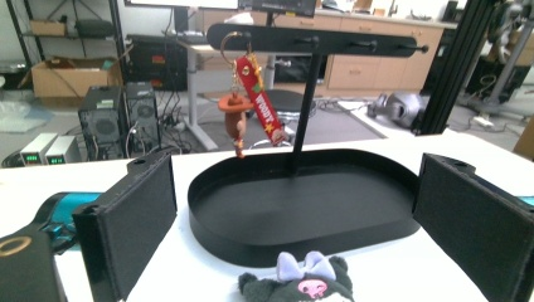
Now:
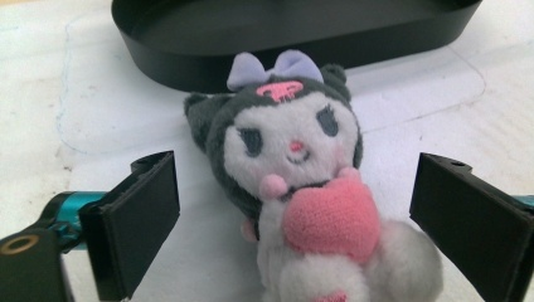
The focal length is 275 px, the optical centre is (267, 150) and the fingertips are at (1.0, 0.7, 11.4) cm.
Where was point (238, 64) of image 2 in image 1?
[284, 264]
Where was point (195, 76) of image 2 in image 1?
[243, 256]
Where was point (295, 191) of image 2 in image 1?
out of view
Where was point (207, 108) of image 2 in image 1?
[261, 290]
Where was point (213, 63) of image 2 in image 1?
[256, 248]
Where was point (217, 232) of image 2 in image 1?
out of view
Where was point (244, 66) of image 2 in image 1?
[288, 266]
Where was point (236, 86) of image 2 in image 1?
[284, 280]
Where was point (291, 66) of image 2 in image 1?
[315, 264]
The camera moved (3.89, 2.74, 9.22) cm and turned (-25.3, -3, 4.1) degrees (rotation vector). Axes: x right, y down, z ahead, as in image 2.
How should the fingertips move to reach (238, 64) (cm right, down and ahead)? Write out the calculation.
In image 1: (284, 264)
Lens distortion: small
Corrected for the turn = (284, 264) rotated by (25.3, 3, -4.1) degrees = (300, 135)
Parallax in y = 135 - 64 = 71 px
Pixels from centre = 135 - 150 = -15 px
Depth = (focal length * move down - pixels from centre * move ahead) / parallax = (275 * 2.74 - (-15) * 9.22) / 71 = (753.5 - (-138.3)) / 71 = 891.8 / 71 = 12.6 cm
Right of the camera = (x - centre x) * depth / focal length = (238 - 267) * 12.6 / 275 = -1.3 cm
Down from the camera = (y - centre y) * depth / focal length = (64 - 150) * 12.6 / 275 = -3.9 cm
From the fingertips = (right, down, depth) - fingertips = (-1.3, -3.9, 12.6) - (1.0, 0.7, 11.4) = (-2.3, -4.6, 1.2) cm
Between the fingers? no
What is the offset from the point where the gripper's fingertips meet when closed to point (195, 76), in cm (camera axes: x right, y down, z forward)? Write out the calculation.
In image 1: (243, 256)
Lens distortion: small
Corrected for the turn = (243, 256) rotated by (25.3, 3, -4.1) degrees = (262, 130)
Parallax in x = 262 - 195 = 67 px
Pixels from centre = 262 - 267 = -5 px
Depth = (focal length * move right - pixels from centre * move ahead) / parallax = (275 * 3.89 - (-5) * 9.22) / 67 = (1069.75 - (-46.1)) / 67 = 1115.85 / 67 = 16.7 cm
Right of the camera = (x - centre x) * depth / focal length = (195 - 267) * 16.7 / 275 = -4.4 cm
Down from the camera = (y - centre y) * depth / focal length = (76 - 150) * 16.7 / 275 = -4.5 cm
From the fingertips = (right, down, depth) - fingertips = (-4.4, -4.5, 16.7) - (1.0, 0.7, 11.4) = (-5.4, -5.2, 5.3) cm
Between the fingers? no
